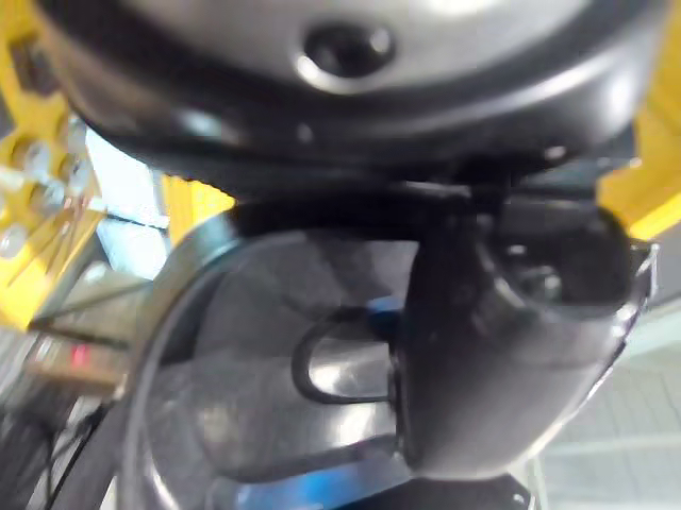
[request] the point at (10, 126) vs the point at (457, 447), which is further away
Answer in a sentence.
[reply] When the point at (10, 126) and the point at (457, 447) are compared by camera distance, the farther is the point at (10, 126).
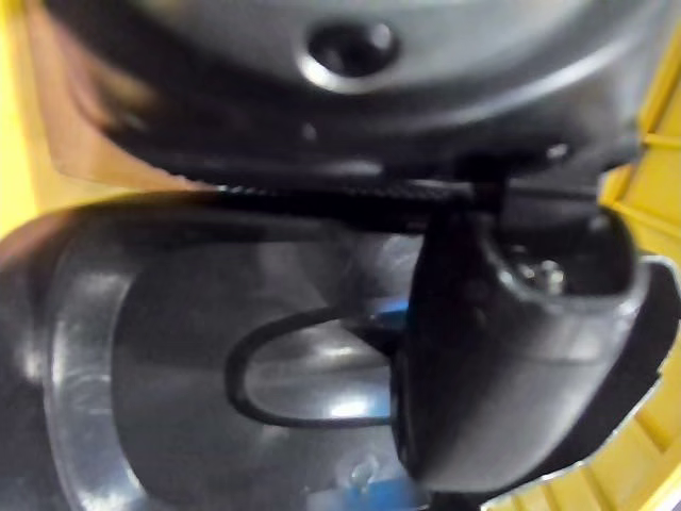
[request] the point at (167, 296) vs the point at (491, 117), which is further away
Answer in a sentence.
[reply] When the point at (167, 296) and the point at (491, 117) are compared by camera distance, the farther is the point at (167, 296).
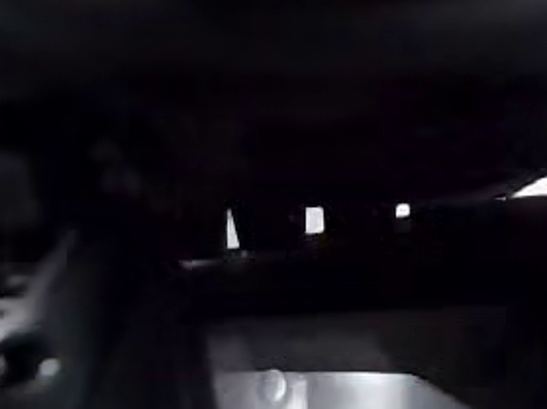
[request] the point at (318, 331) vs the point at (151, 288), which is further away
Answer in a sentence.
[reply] When the point at (318, 331) and the point at (151, 288) are compared by camera distance, the farther is the point at (318, 331).
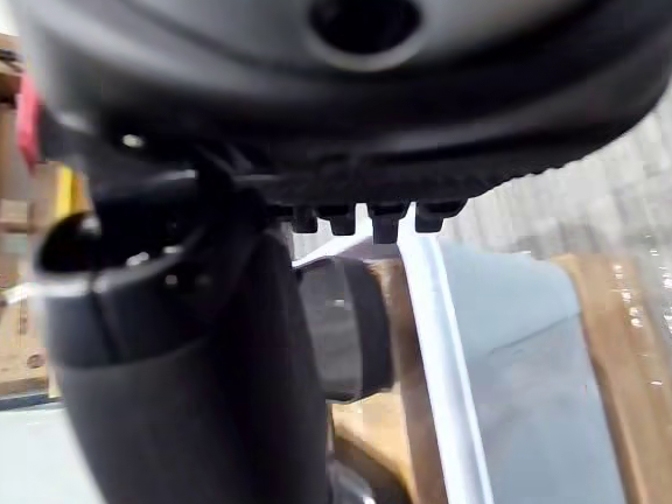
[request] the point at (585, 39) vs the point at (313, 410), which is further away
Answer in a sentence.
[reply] When the point at (585, 39) and the point at (313, 410) are compared by camera distance, the farther is the point at (313, 410).
